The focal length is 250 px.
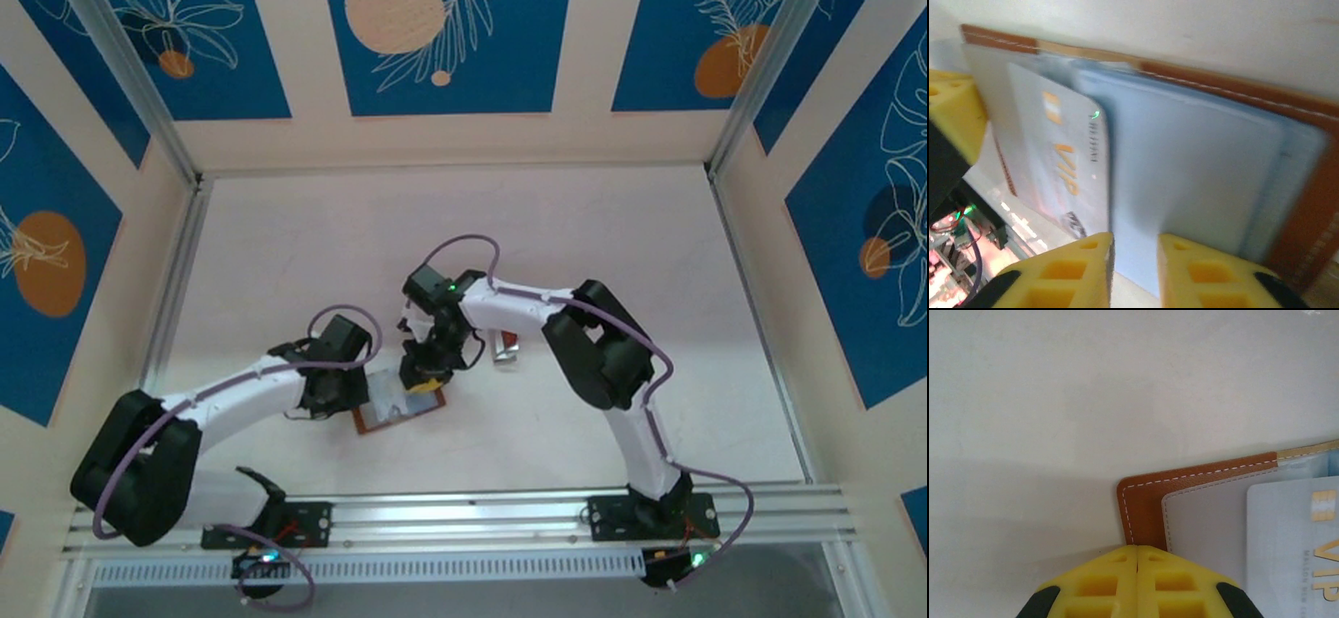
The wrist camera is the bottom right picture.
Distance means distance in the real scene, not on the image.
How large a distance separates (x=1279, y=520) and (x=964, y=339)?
12.1 centimetres

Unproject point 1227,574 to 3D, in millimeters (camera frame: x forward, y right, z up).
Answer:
(93, 35, -41)

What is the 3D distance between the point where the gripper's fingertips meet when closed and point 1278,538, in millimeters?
54

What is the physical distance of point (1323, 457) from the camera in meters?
0.09

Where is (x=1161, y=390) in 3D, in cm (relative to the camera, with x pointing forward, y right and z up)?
(8.2, 0.9, 2.3)

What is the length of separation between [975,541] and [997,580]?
0.055 ft

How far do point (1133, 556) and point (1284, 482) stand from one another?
0.06m

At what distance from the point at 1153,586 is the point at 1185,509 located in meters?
0.03

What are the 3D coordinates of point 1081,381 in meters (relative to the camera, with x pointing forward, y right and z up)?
(0.079, -0.016, 0.026)

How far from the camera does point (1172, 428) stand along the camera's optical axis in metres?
0.09

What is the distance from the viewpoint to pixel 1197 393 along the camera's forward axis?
0.272ft

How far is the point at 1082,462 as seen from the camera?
0.08m

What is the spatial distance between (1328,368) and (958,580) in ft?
0.49

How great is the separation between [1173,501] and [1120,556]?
0.086 feet

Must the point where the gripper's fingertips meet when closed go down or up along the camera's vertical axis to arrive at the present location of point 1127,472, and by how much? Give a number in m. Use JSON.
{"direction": "up", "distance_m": 0.032}

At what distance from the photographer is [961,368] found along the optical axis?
0.246 ft

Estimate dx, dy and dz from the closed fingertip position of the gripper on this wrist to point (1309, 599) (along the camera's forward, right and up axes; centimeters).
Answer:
(1.0, 7.1, -2.1)

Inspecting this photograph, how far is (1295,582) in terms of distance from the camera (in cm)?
10.1

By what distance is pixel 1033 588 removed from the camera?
9.3 cm

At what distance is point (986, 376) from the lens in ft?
0.25

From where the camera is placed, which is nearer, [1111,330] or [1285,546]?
[1111,330]

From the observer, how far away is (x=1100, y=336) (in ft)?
0.25

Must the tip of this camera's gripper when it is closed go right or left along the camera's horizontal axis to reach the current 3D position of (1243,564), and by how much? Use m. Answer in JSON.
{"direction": "right", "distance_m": 0.039}
